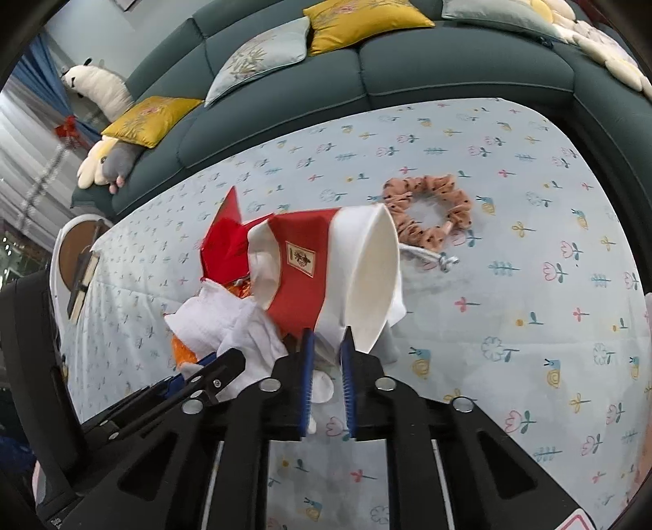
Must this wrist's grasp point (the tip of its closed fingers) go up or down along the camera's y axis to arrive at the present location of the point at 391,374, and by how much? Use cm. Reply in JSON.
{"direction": "down", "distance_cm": 2.9}

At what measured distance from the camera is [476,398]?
0.12m

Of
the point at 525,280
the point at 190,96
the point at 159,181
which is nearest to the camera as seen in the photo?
the point at 525,280

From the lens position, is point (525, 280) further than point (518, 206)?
No

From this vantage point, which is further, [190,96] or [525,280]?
[190,96]

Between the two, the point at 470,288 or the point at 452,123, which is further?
the point at 452,123

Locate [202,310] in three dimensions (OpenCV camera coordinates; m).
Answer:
(-0.099, 0.029, 0.182)

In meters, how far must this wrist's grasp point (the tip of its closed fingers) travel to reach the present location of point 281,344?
0.04

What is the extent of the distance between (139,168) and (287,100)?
0.79m

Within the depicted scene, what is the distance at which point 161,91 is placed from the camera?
3.048ft

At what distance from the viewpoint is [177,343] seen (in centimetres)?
19.4

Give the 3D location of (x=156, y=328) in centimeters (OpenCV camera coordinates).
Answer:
(-21.7, 6.8, 26.2)

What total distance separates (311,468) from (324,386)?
2.54 inches

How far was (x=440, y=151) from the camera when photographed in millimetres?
214

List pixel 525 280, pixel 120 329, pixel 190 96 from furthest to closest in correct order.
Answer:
pixel 190 96 > pixel 120 329 > pixel 525 280

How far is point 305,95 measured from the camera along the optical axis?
0.58 metres

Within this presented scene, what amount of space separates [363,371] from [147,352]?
0.30 meters

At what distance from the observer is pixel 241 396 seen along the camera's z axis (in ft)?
0.23

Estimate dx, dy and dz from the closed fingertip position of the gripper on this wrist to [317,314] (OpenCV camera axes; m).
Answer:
(-0.006, -0.017, -0.009)

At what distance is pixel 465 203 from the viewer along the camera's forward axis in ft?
0.55

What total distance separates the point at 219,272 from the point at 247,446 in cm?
18.0

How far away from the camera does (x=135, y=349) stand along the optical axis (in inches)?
10.42

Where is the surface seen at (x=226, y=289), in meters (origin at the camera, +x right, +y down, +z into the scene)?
(-0.084, 0.012, 0.198)

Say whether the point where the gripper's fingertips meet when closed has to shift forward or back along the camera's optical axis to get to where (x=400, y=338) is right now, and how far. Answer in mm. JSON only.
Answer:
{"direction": "forward", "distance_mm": 31}

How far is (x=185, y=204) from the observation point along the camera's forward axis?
35.8 centimetres

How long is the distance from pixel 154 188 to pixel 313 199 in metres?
1.00

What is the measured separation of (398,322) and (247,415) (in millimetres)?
126
